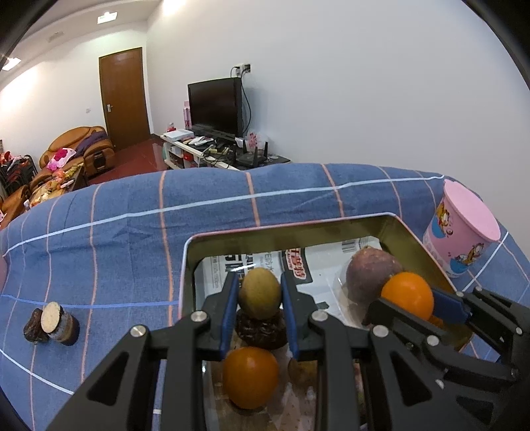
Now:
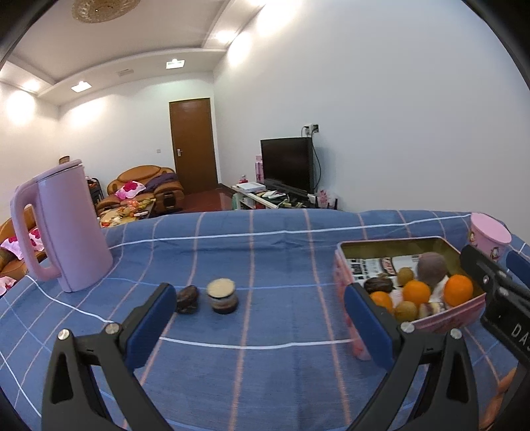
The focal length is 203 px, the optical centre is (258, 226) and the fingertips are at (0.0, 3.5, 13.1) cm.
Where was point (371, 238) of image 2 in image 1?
[265, 216]
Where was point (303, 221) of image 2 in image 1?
[154, 195]
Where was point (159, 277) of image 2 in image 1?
[29, 290]
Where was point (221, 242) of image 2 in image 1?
[67, 239]
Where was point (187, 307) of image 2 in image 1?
[37, 339]
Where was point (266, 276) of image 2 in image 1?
[111, 287]
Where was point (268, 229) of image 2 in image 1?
[110, 213]
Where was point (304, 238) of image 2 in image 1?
[154, 223]
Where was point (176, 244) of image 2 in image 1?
[35, 247]
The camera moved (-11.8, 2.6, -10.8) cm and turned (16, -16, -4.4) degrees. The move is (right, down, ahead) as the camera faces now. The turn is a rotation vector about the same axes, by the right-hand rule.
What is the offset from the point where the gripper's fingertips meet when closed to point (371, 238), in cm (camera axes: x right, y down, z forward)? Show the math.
In image 1: (265, 216)
Lens distortion: too large to triangulate
Estimated depth ≈ 28.4 cm
Right of the camera ≈ 17.7 cm
Down from the camera ≈ 1.8 cm
From the fingertips = (right, down, depth) − fingertips = (17.7, 1.8, 28.4) − (0.0, 3.5, 13.1) = (17.7, -1.7, 15.3) cm
Between the fingers? no
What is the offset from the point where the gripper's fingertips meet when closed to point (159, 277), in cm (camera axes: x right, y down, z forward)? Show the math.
In image 1: (29, 290)
Lens distortion: too large to triangulate
Estimated depth ≈ 28.4 cm
Right of the camera ≈ -15.6 cm
Down from the camera ≈ 7.8 cm
From the fingertips = (right, down, depth) − fingertips = (-15.6, 7.8, 28.4) − (0.0, 3.5, 13.1) = (-15.6, 4.3, 15.3) cm
Between the fingers? no
